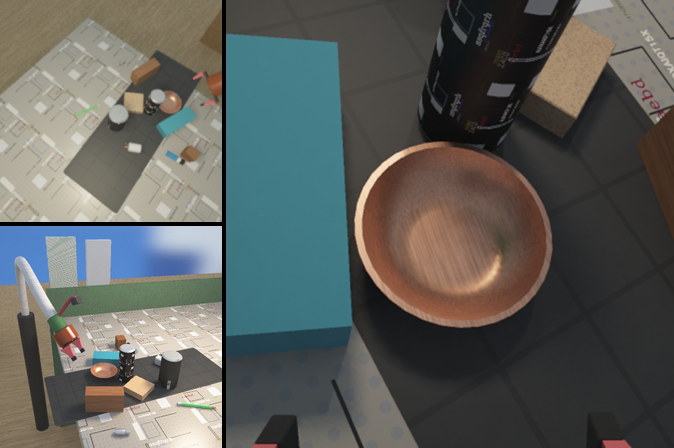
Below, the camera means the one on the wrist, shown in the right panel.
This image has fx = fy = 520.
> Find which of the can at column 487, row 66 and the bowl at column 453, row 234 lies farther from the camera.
The bowl.
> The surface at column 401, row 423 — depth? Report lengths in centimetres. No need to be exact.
About 23 centimetres.
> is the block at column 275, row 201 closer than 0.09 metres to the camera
Nope.
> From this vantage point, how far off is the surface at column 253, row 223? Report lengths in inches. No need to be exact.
About 8 inches.
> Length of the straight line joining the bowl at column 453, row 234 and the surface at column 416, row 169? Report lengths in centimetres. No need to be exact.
About 4 centimetres.
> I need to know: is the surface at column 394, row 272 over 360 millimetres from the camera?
Nope.
